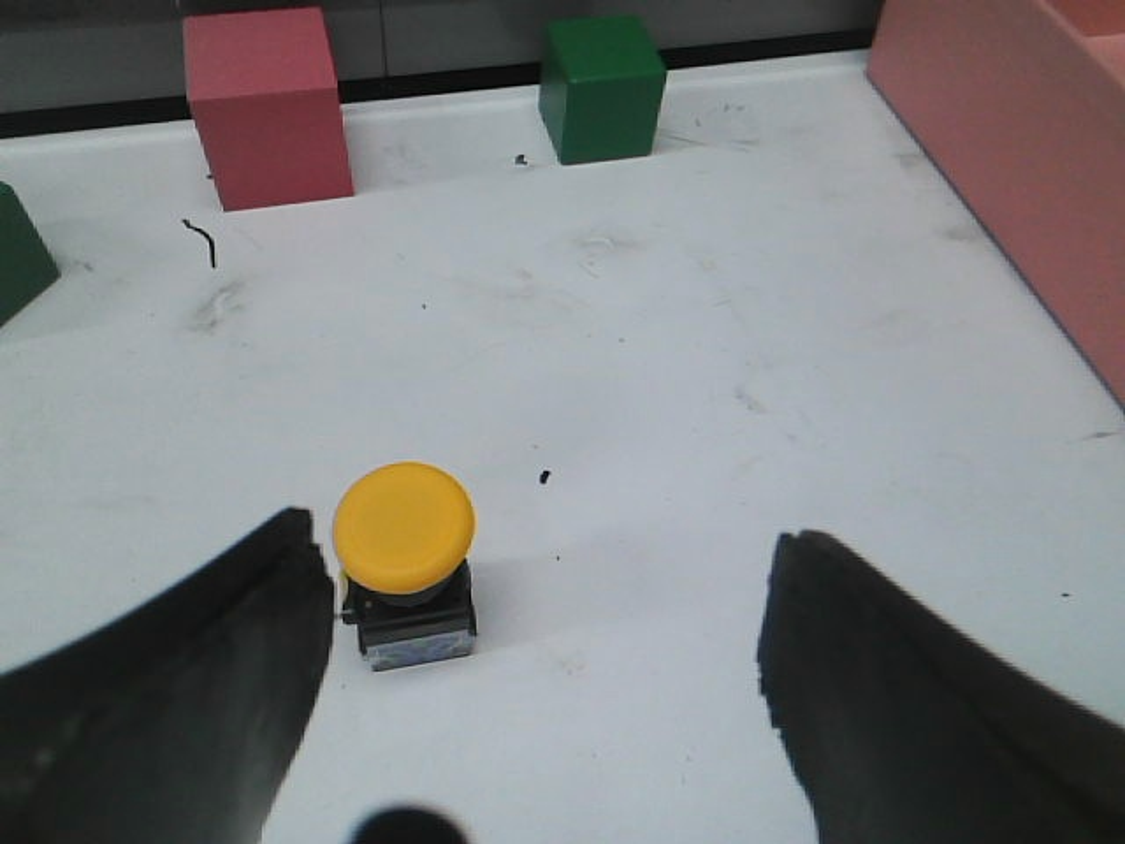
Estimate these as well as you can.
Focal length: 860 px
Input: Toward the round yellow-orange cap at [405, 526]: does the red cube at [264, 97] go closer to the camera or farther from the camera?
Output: closer
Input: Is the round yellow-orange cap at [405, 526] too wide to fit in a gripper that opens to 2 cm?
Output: Yes
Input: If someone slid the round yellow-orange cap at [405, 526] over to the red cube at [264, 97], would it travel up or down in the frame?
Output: up
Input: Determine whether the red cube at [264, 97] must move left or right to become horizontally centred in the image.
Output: right
